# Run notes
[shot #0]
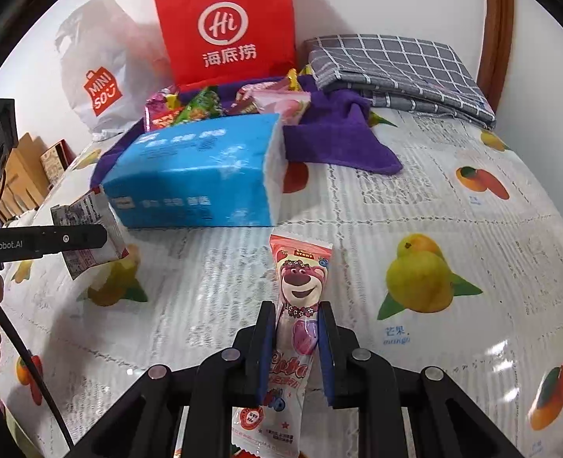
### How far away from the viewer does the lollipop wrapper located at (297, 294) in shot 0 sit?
About 4.4 in.

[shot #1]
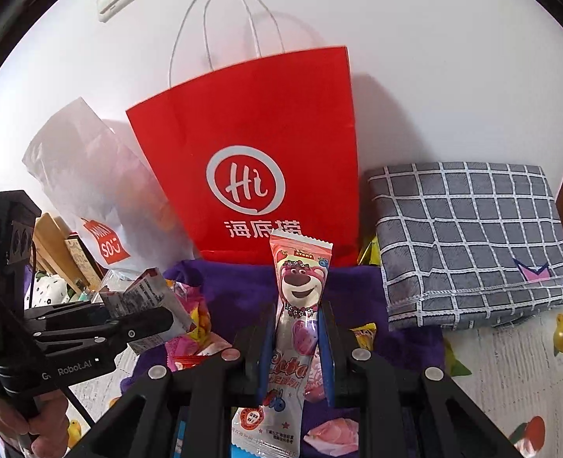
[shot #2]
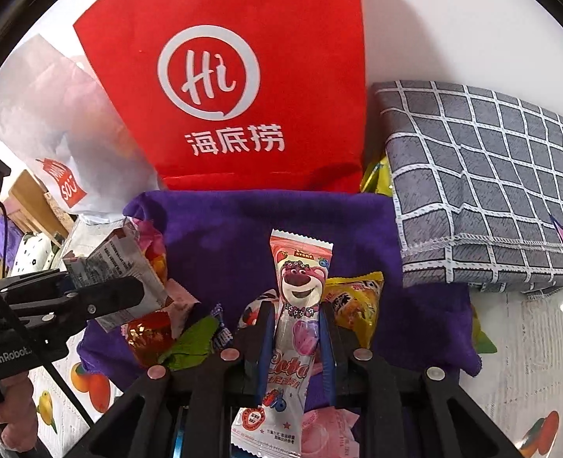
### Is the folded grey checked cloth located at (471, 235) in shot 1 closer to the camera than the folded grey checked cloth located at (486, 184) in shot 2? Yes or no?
No.

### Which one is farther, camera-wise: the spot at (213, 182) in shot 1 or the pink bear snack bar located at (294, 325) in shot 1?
The spot at (213, 182) in shot 1.

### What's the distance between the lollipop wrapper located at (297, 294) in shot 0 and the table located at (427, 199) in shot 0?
About 6.2 in.

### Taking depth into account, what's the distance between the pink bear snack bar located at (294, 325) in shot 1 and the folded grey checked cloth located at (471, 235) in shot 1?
About 10.7 in.

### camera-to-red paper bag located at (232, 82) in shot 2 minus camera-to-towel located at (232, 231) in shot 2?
About -3.8 in.

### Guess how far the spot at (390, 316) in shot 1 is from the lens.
About 8.4 in.

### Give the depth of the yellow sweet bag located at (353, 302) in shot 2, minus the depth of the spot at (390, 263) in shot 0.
-0.9 in.

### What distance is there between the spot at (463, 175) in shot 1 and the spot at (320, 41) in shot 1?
About 10.5 in.

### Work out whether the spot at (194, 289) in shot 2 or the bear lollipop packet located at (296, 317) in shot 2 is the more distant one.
The spot at (194, 289) in shot 2.

